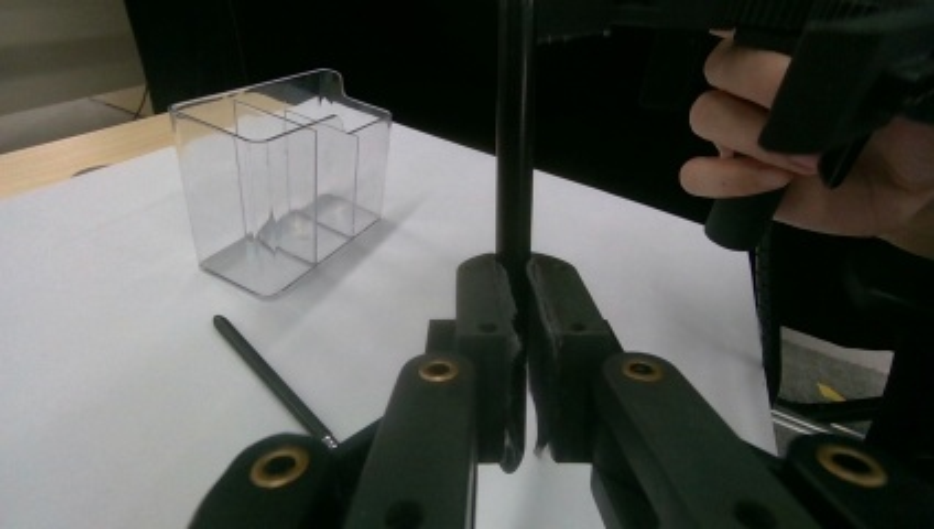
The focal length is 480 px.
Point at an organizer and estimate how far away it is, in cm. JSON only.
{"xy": [280, 144], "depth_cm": 23.7}
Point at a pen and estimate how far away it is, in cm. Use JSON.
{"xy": [302, 413], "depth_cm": 22.1}
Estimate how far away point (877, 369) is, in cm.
145.9
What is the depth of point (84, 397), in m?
0.211
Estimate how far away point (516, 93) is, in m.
0.083
